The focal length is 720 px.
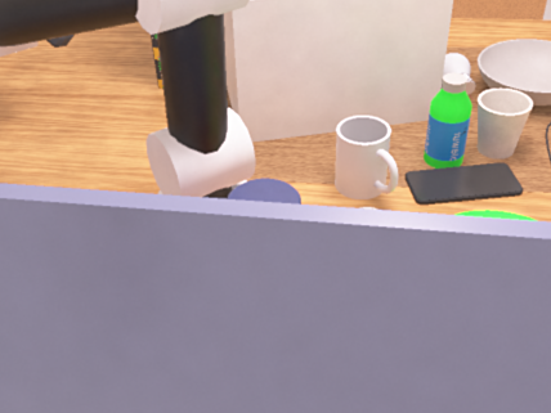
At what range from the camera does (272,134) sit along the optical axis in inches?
41.98

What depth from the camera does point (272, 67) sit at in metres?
0.998

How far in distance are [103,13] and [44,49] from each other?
643mm

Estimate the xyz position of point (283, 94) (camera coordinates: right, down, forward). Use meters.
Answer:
(0.011, -0.160, 1.028)

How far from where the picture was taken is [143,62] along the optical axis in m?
1.280

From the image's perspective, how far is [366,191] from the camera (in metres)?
0.945

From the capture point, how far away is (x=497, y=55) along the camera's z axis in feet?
3.903

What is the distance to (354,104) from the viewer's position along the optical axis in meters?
1.060

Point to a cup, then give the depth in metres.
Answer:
(501, 126), 0.976 metres

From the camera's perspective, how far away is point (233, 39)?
0.967m

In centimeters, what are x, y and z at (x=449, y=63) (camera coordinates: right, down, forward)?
(27.1, -22.3, 113.8)

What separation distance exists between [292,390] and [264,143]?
0.457m

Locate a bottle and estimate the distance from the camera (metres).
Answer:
[448,124], 0.955 metres

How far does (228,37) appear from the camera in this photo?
1.044 meters

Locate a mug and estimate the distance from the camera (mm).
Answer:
(363, 158), 913 mm

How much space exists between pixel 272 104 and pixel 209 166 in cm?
23.3
